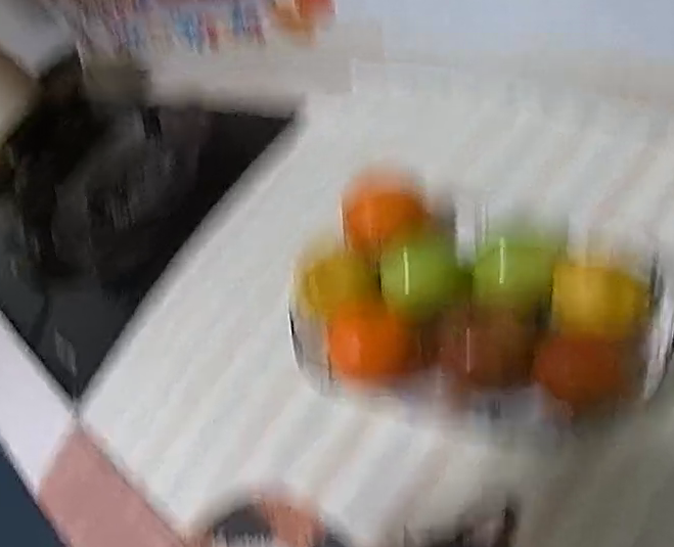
In camera coordinates, the surface at (311, 118) has a depth of twenty-seven inches.
In camera coordinates, the surface at (537, 517) has a depth of thirteen inches.
In camera coordinates, the surface at (88, 397) has a depth of twenty-four inches.
In camera coordinates, the surface at (650, 353) has a depth of thirteen inches.
In camera coordinates, the surface at (304, 27) has a depth of twenty-eight inches.
In camera coordinates, the surface at (472, 436) has a depth of fifteen inches.
Looking through the camera, the surface at (214, 123) is about thirty-two inches away.
